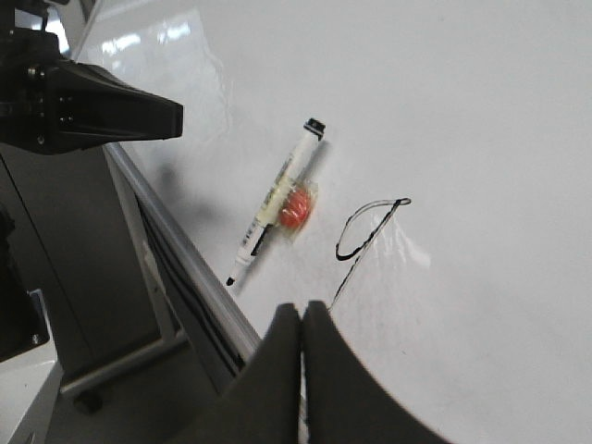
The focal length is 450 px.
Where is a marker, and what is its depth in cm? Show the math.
Location: (297, 162)
Opposite edges: (230, 285), (319, 122)
Apparent span = sqrt((319 - 230)^2 + (285 - 122)^2) = 186 px
Real span ≈ 13.6 cm
Distance from the camera = focal length * real span / apparent span = 450 * 13.6 / 186 = 32.9 cm
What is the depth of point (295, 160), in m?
0.32
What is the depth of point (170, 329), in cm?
124.7
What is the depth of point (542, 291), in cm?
21.2
